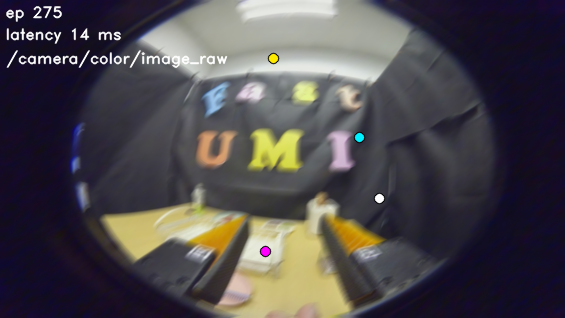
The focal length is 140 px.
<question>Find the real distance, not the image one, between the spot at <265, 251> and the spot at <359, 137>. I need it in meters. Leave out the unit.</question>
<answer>0.941</answer>
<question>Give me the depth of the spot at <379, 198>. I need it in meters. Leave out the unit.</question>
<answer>0.823</answer>
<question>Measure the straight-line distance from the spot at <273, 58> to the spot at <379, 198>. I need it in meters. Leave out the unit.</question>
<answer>1.689</answer>
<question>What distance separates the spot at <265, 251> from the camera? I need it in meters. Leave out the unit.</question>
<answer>0.371</answer>
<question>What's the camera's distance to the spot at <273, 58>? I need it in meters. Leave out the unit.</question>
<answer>1.031</answer>
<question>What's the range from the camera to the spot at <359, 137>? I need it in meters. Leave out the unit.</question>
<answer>0.887</answer>
